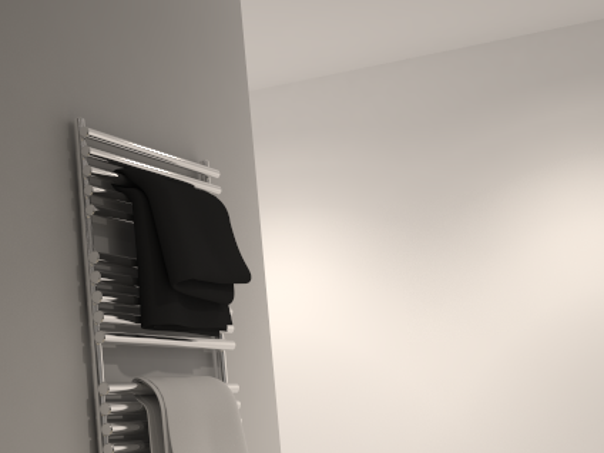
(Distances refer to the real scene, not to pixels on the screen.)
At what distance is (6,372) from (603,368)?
229 cm

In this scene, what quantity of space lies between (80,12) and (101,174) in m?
0.32

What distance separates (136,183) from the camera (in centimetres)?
234

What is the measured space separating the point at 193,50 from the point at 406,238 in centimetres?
157

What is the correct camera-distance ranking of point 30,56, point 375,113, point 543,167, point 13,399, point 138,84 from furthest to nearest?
point 375,113 > point 543,167 > point 138,84 > point 30,56 > point 13,399

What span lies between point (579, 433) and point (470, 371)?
404mm

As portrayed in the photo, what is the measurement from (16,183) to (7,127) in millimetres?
91

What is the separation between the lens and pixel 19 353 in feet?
6.75

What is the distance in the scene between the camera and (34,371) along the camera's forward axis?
6.85 ft

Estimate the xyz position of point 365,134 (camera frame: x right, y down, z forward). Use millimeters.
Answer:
(215, -307, 4265)

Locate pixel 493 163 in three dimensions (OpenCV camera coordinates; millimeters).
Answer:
(619, -205, 4061)

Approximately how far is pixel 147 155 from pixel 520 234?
1.84 metres

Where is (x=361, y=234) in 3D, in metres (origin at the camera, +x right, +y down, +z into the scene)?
(0.20, 0.03, 4.23)

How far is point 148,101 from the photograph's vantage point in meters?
2.56

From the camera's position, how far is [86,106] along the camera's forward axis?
2354 millimetres

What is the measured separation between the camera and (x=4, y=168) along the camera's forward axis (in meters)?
2.11

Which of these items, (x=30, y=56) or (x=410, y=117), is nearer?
(x=30, y=56)

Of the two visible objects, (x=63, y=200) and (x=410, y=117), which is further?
(x=410, y=117)

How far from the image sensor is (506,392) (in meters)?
3.95

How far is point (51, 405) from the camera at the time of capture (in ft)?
6.93

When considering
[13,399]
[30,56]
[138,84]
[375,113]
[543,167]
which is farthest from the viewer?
[375,113]

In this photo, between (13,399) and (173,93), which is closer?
(13,399)

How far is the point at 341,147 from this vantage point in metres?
4.30
